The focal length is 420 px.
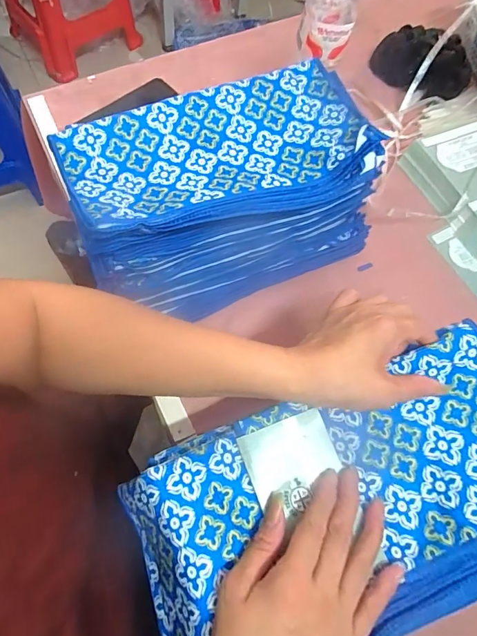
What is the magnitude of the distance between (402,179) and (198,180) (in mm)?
344

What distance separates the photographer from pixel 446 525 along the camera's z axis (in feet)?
1.137

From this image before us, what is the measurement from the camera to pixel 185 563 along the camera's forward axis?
1.043 ft

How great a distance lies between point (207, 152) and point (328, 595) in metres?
0.381

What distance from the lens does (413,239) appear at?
56.5cm

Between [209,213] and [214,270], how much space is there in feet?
0.246

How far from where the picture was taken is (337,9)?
519 mm

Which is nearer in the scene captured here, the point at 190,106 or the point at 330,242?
the point at 190,106

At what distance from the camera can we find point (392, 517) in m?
0.356

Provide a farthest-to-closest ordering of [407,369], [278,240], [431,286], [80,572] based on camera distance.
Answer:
[431,286]
[278,240]
[407,369]
[80,572]

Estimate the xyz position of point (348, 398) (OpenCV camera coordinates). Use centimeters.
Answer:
(7.9, 5.6, 32.0)

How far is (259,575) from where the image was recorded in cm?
30.6

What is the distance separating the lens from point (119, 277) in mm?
396

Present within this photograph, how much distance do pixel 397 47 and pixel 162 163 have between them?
47.9 centimetres

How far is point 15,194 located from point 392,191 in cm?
120.3

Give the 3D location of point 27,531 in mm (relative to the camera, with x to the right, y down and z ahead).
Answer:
(-113, 112, 224)

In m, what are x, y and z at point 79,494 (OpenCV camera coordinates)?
(-0.101, 0.110, 0.266)

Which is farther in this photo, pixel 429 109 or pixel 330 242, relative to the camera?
pixel 429 109

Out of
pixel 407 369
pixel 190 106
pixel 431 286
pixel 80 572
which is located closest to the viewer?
pixel 80 572

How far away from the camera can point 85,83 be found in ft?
1.942

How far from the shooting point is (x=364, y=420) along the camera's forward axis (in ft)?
1.221

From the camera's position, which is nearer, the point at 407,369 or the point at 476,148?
the point at 407,369

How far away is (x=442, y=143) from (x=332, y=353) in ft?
1.464
